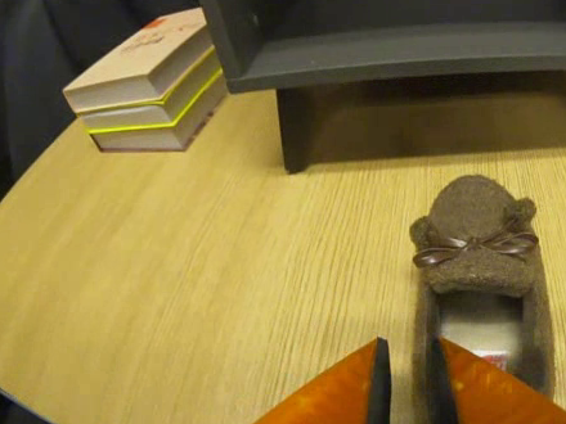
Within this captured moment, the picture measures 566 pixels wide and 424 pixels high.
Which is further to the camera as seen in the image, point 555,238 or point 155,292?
point 155,292

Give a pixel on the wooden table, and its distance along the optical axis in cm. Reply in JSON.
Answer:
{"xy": [144, 298], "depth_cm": 33.3}

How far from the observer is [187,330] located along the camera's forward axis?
0.975ft

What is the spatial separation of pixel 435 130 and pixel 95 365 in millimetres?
391

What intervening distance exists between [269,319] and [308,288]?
37 millimetres

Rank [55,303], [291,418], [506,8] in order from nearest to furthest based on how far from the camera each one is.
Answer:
1. [291,418]
2. [506,8]
3. [55,303]

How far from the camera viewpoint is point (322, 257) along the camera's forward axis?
1.015 ft

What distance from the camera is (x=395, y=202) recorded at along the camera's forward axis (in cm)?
32.7

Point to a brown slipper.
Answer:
[481, 261]

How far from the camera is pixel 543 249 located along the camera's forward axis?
9.76 inches

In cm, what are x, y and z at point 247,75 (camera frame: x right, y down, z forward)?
(-3.1, -11.8, 30.8)

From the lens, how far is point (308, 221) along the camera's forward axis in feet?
1.120

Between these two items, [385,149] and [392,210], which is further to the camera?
[385,149]

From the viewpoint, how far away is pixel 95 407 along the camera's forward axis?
26.6 cm

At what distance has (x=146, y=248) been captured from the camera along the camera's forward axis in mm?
378

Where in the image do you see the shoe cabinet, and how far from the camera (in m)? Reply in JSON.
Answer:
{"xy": [440, 43], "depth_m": 0.274}

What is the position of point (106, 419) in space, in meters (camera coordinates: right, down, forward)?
(-0.143, 0.173, 0.256)

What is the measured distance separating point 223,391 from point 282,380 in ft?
0.137

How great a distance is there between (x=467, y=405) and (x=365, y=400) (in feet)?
0.093

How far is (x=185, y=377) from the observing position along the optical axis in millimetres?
267
